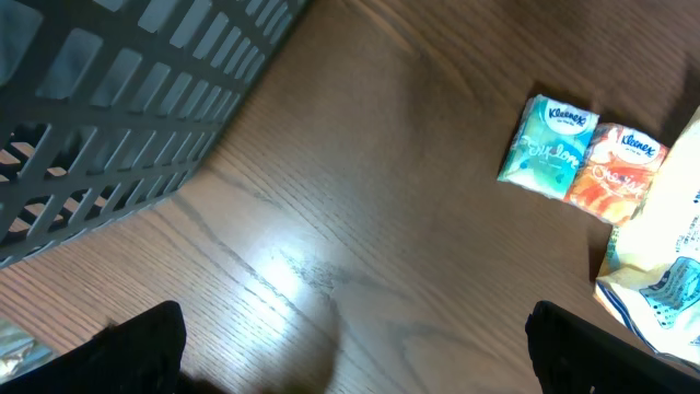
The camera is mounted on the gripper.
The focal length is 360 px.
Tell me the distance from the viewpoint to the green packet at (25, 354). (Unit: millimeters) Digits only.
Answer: 355
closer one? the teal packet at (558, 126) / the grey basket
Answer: grey basket
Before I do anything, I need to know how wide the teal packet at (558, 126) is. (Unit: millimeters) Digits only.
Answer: 54
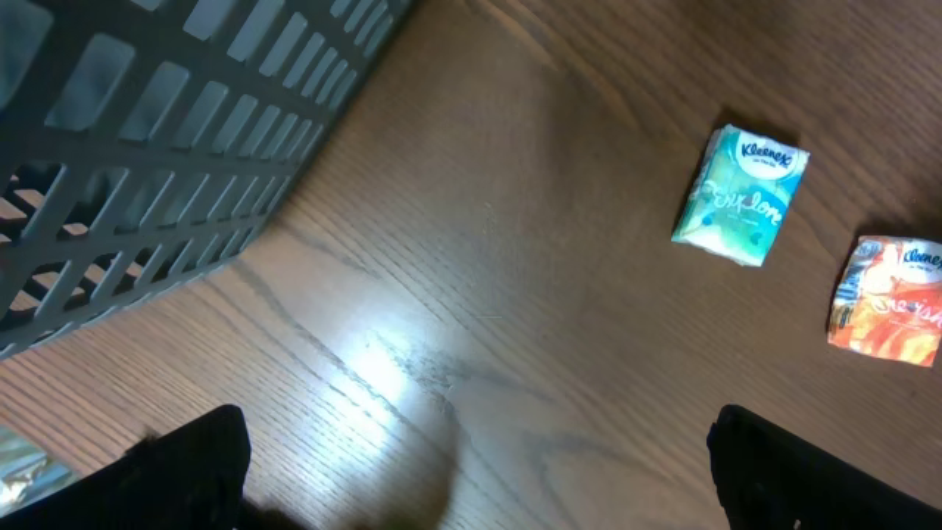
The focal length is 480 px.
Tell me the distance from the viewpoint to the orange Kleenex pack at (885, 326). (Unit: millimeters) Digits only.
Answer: 287
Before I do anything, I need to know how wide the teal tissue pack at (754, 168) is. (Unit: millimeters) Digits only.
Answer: 53
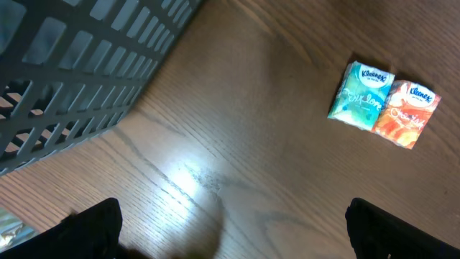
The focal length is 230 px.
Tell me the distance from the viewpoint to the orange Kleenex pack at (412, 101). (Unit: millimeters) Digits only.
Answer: 279
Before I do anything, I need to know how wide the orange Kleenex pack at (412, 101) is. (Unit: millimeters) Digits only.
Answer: 54
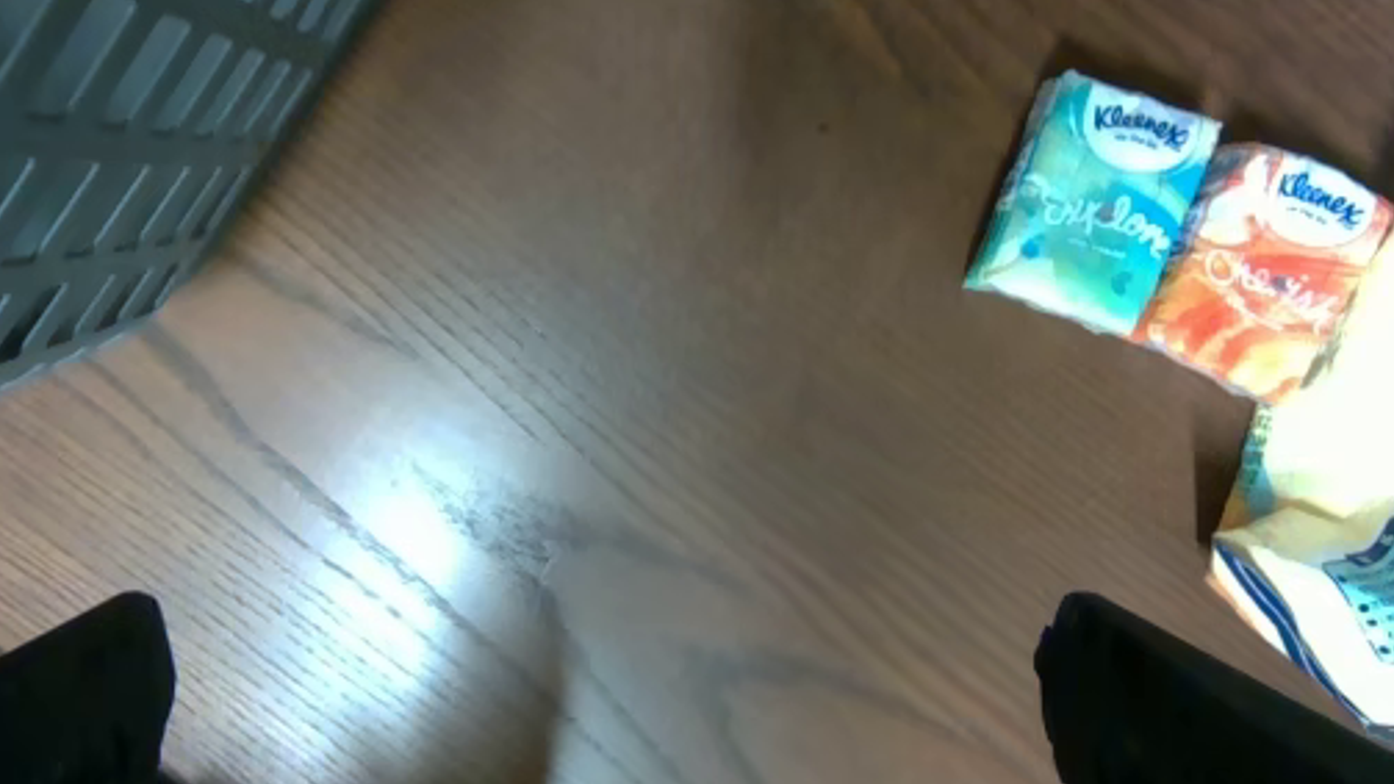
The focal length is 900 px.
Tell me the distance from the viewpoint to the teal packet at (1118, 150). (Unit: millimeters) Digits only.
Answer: 281
